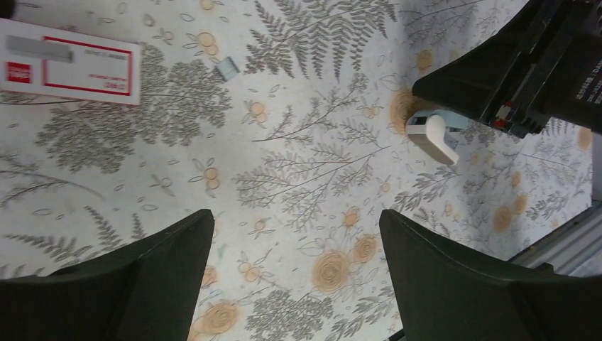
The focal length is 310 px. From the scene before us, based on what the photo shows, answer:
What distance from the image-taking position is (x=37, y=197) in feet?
0.608

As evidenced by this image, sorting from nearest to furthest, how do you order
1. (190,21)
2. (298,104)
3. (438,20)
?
(190,21) → (298,104) → (438,20)

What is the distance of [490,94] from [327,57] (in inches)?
5.09

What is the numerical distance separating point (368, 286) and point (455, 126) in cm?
18.2

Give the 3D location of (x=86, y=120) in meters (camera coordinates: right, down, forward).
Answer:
(-0.137, -0.034, 0.191)

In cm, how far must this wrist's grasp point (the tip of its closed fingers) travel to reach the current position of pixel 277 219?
11.2

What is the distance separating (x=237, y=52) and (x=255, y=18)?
0.030 metres

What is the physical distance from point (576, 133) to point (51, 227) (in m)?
0.632

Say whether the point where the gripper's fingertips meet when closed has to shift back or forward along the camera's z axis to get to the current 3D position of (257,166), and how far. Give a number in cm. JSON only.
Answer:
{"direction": "forward", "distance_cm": 9.5}

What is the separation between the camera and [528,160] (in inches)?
16.04

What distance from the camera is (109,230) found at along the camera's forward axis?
20.5cm

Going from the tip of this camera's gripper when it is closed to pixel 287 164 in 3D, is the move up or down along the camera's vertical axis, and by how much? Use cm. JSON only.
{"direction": "up", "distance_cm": 2.6}

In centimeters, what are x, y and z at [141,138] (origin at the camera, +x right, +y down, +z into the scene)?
(-10.9, -2.4, 20.6)

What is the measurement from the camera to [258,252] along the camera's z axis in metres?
0.254

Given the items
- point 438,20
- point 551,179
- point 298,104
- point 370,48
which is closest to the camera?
point 298,104

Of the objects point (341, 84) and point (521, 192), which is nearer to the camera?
point (341, 84)

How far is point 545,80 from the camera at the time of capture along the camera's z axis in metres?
0.201

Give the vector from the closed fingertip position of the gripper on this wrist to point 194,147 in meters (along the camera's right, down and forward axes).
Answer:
(-0.076, -0.038, 0.072)

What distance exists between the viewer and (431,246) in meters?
0.094

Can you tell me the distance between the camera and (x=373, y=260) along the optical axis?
31.0 cm

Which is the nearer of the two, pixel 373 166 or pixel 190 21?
pixel 190 21

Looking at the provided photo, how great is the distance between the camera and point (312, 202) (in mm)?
270

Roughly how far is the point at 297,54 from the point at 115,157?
0.154 meters

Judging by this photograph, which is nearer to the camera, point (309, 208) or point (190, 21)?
point (190, 21)

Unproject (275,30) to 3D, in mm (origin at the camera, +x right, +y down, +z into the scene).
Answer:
(-21, -111, 236)

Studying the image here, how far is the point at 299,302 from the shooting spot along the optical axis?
0.912ft

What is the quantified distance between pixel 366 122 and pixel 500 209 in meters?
0.246
